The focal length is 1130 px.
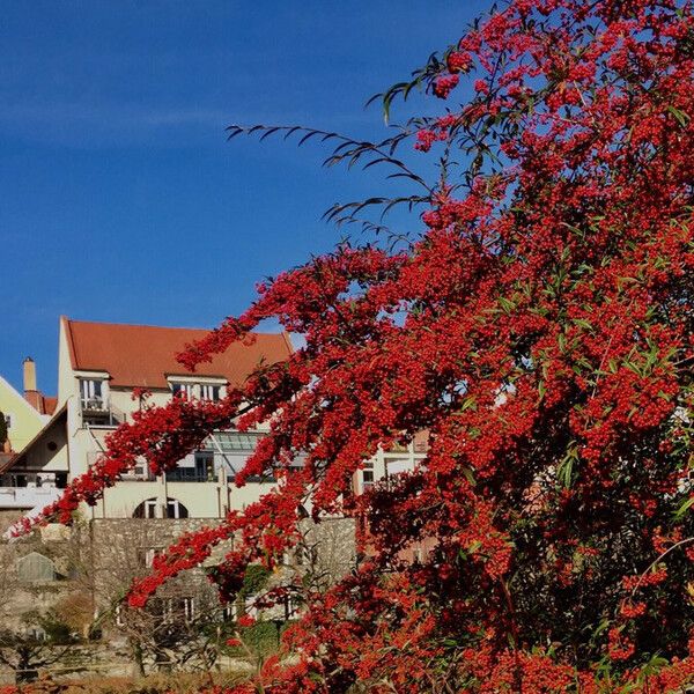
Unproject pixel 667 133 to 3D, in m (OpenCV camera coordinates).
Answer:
(1.96, -1.31, 6.94)

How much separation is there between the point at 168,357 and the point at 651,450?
47.3 meters

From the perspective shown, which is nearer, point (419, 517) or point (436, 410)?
point (436, 410)

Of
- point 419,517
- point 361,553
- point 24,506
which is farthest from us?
point 24,506

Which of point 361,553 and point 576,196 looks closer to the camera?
point 576,196

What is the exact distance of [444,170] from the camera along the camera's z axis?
8.79 metres

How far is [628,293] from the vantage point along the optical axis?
665 centimetres

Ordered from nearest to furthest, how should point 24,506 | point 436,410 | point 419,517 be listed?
point 436,410 < point 419,517 < point 24,506

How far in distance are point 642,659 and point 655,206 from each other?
3115 millimetres

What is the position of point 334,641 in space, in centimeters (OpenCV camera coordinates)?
(-10, 237, 912)

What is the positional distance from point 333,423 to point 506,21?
3.18m

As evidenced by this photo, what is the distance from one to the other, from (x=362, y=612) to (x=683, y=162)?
444 centimetres

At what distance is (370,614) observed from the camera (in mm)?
9234

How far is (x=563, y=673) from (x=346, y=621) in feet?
9.04

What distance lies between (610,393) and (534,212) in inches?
96.5

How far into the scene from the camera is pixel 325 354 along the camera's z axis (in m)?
8.92

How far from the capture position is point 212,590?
4291cm

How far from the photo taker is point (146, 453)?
363 inches

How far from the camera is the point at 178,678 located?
39.9ft

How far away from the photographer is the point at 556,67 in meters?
7.74

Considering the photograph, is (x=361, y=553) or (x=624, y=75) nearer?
(x=624, y=75)

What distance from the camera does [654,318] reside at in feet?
23.1

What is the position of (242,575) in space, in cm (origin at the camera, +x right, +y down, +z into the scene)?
(-77, 168, 833)
